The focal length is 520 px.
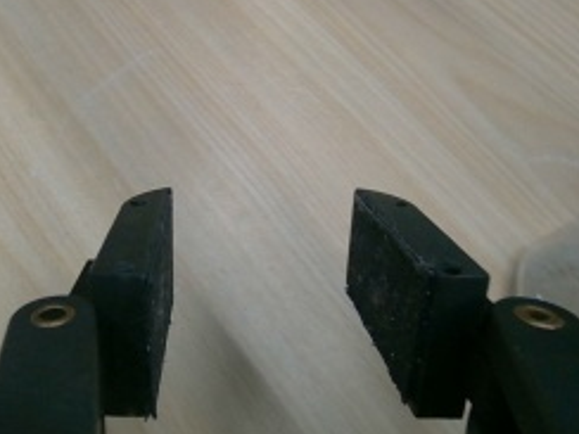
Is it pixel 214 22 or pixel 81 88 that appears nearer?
pixel 81 88

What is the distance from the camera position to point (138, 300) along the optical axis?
0.230 ft

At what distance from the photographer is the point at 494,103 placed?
0.689ft

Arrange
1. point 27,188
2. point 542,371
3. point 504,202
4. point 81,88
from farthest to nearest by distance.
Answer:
point 504,202
point 81,88
point 27,188
point 542,371

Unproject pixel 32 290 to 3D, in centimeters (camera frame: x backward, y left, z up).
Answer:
(-12.8, 6.7, -1.9)

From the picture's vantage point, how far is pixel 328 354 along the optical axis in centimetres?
14.4

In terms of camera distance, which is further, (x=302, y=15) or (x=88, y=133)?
(x=302, y=15)

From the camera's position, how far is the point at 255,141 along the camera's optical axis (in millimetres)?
169

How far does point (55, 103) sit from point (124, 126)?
0.023m

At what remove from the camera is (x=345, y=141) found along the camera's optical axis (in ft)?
0.591

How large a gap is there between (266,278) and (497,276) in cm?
7.4

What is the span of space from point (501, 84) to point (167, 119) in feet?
0.447

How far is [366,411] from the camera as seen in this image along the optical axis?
0.140 m

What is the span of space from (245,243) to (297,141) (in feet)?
0.141

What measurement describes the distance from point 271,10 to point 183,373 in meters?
0.142

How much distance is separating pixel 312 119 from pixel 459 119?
58 millimetres

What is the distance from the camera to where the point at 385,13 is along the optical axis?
0.716 ft

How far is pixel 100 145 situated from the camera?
152 mm

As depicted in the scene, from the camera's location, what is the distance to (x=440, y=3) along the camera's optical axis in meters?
0.231

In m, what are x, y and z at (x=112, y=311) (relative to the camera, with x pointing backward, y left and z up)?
(-0.070, 0.025, -0.013)

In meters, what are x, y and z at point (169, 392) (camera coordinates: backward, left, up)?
(-0.127, 0.030, -0.044)

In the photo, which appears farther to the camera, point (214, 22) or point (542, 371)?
point (214, 22)

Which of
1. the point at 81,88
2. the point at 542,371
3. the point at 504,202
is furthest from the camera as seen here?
the point at 504,202
